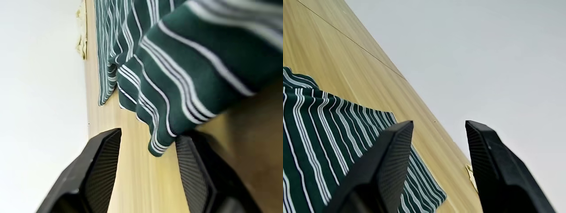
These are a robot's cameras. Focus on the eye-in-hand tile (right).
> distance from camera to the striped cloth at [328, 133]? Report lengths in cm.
19.1 cm
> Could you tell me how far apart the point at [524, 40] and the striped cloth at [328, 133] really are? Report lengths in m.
0.781 m
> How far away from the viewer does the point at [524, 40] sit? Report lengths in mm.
589 mm
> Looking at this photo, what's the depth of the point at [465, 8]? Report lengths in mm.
685 mm
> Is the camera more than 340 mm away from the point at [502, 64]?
Yes
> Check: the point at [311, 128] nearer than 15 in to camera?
Yes
